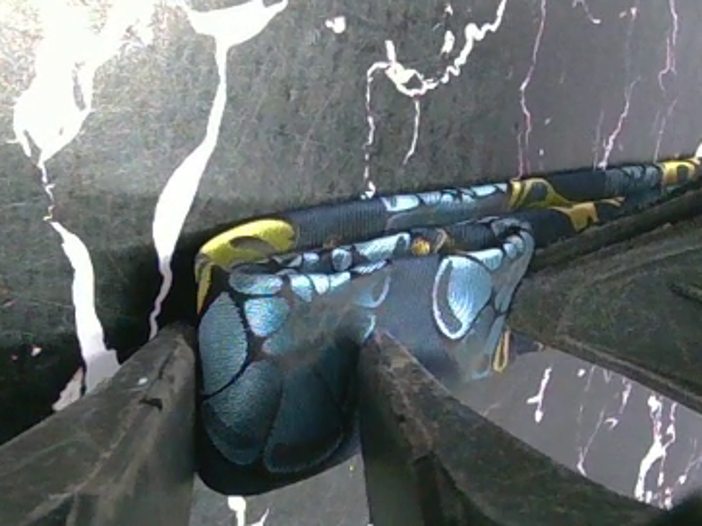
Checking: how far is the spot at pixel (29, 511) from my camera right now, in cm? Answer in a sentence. The depth of the spot at pixel (29, 511) is 6.6 cm.
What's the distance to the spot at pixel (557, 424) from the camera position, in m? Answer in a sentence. In this image, the depth of the spot at pixel (557, 424) is roughly 0.245 m.
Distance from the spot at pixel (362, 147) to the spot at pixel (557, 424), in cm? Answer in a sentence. Going straight from the spot at pixel (557, 424) to the spot at pixel (362, 147) covers 11.8 cm.
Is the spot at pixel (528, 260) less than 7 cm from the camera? No.
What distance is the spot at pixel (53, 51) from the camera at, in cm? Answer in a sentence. The distance from the camera to the spot at pixel (53, 51) is 12.2 cm.
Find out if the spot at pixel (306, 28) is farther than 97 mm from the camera Yes.
